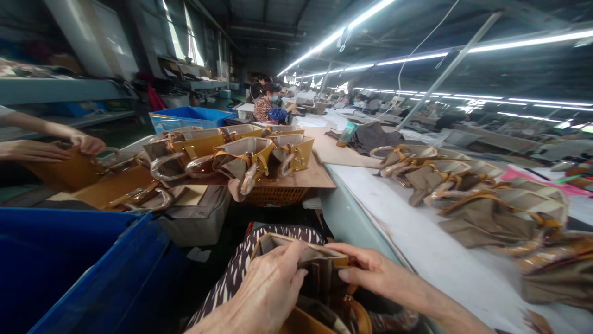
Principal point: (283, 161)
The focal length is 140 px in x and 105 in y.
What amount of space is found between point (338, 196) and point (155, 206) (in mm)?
655

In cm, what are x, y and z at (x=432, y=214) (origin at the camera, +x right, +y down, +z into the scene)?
(53.1, 25.3, 51.4)

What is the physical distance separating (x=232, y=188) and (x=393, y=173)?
2.141 ft

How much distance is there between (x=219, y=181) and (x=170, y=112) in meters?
1.616

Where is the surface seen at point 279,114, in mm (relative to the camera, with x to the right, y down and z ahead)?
(-67, -712, 1645)

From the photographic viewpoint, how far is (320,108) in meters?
2.157

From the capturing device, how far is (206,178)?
1.694 ft

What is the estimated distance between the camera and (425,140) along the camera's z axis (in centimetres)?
162.5

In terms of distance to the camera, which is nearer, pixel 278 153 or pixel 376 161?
pixel 278 153

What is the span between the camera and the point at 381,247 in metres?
0.372

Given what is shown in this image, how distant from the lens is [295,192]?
0.759m

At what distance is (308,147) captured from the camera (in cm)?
60.1

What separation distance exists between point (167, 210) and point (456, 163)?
1162mm

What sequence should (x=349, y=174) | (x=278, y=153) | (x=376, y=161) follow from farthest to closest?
(x=376, y=161) > (x=349, y=174) > (x=278, y=153)

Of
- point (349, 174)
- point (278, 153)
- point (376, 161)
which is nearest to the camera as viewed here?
point (278, 153)

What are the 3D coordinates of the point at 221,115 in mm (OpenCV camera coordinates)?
(-704, -672, 1590)

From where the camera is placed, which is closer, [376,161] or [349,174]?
[349,174]

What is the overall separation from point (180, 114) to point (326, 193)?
184.0 cm

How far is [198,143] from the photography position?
0.471 m

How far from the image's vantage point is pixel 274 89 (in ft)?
5.319

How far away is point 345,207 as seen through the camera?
20.20 inches

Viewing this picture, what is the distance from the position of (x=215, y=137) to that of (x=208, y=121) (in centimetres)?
91.9
